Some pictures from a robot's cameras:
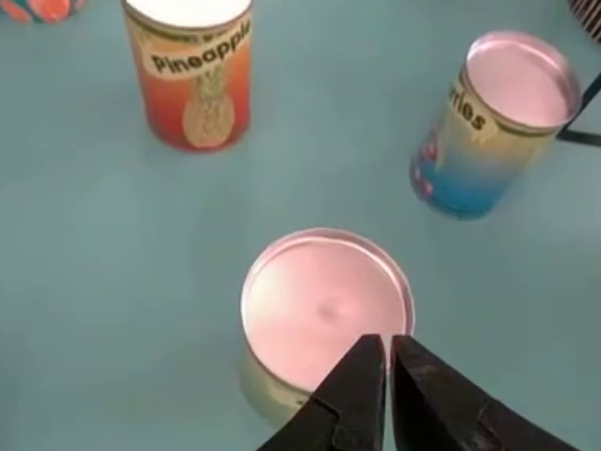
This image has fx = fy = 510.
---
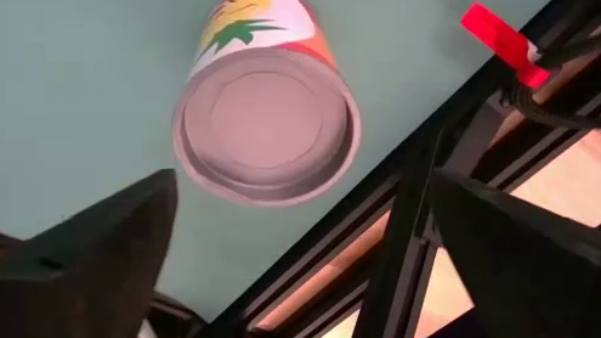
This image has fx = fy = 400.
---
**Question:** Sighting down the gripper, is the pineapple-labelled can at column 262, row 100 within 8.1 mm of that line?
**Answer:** no

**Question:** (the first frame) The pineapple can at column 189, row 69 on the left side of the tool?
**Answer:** yes

